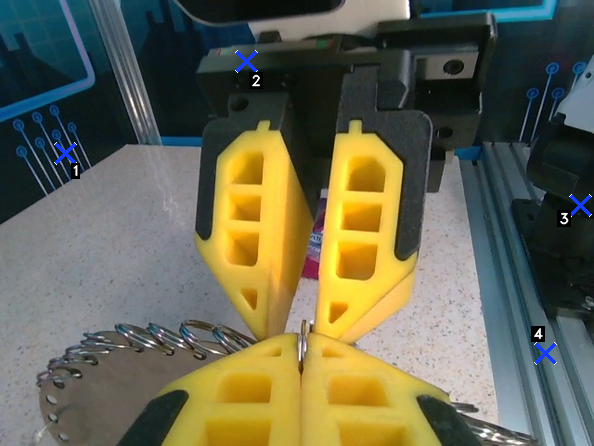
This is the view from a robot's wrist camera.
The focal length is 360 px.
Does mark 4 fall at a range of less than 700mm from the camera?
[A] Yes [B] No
[A]

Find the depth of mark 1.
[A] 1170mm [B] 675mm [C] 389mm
[B]

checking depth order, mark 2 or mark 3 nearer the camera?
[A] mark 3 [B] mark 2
[B]

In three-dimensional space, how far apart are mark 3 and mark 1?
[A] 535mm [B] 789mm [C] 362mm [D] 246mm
[B]

